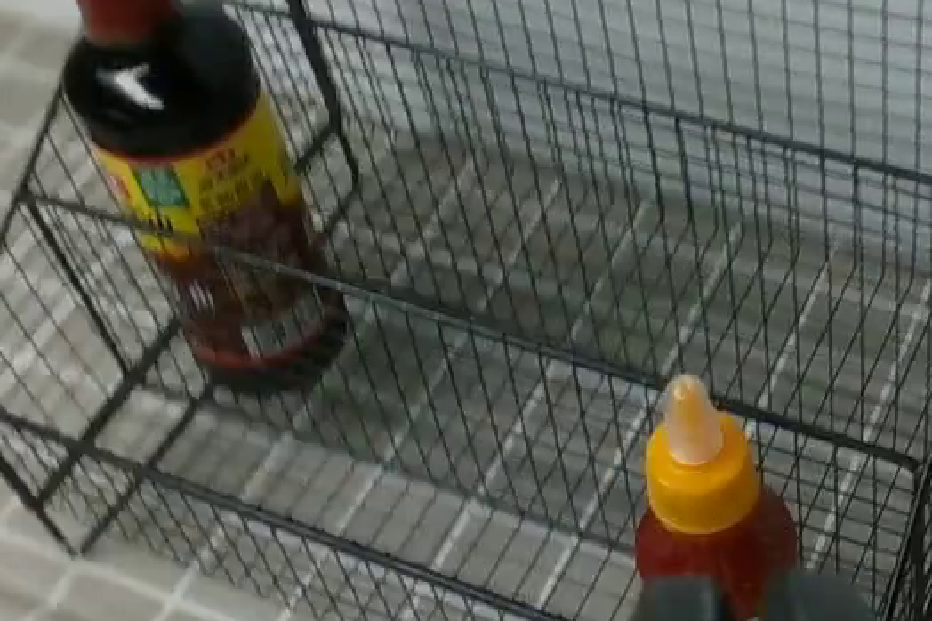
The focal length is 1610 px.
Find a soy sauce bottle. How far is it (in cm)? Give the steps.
Position in the image: (160, 80)
Edge pixels: (94, 152), (257, 73)
Size in pixels = √((257 - 94)² + (152 - 73)²) = 181 px
Physical size ≈ 6.4 cm
Distance from the camera = focal length × physical size / size in pixels = 1610 × 6.4 / 181 = 56.9 cm
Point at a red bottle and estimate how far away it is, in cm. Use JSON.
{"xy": [714, 529], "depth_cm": 47.0}
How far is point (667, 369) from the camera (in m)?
0.73
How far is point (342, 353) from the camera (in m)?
0.75
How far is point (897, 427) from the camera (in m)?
0.69
